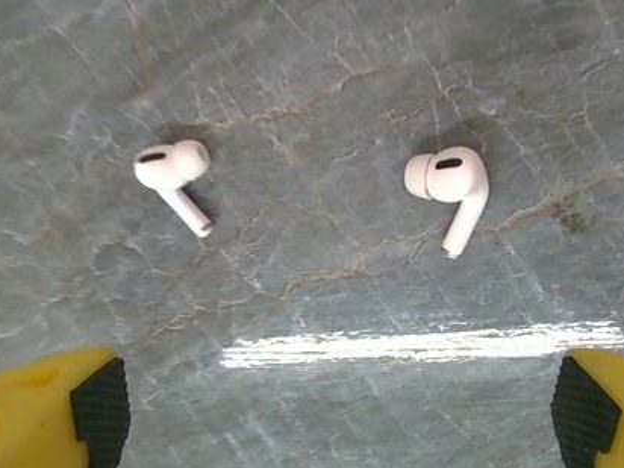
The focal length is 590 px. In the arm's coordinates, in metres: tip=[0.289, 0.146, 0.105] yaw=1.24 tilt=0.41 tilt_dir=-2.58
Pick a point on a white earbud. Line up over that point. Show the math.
White earbud: at (450, 176)
Where the gripper would land: (435, 214)
Gap right in the picture ≈ 0.006 m
Gap up in the picture ≈ 0.016 m
Picture right, in the arm's axes = (cos(yaw), sin(yaw)) = (cos(1.24), sin(1.24)) = (0.325, 0.946)
Picture up, in the arm's axes = (-sin(yaw), cos(yaw)) = (-0.946, 0.325)
Move = gap right * picture right + gap up * picture up = 0.006 * (0.325, 0.946) + 0.016 * (-0.946, 0.325) = (-0.013, 0.011) m
Target = tip + move = (0.289, 0.146) + (-0.013, 0.011) = (0.276, 0.157) m
Distance to move = sqrt((-0.013)^2 + 0.011^2) = 0.017 m
Lined up already (within 0.02 m)? 0.017 < 0.02, so yes
